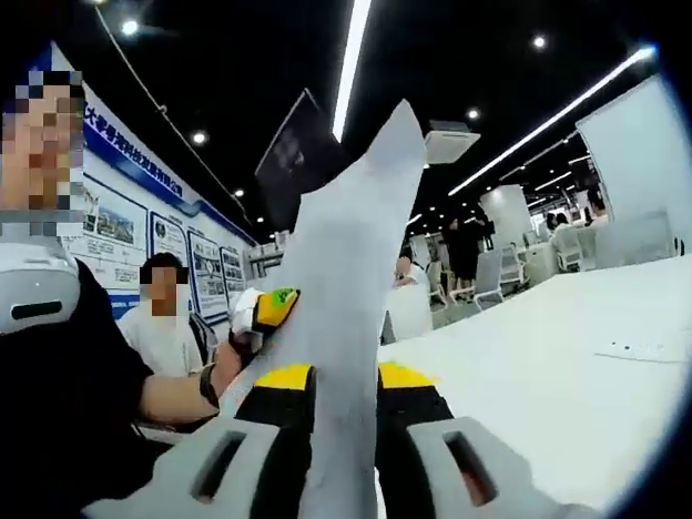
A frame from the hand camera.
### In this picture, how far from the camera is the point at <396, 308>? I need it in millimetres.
2066 millimetres

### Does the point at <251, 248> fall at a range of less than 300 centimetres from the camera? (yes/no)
no

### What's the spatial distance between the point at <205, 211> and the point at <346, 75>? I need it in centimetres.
263.3 centimetres

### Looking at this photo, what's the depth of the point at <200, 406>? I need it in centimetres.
25.2 centimetres

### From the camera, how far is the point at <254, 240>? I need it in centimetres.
539.3 centimetres

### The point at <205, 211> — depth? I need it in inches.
115.5 inches

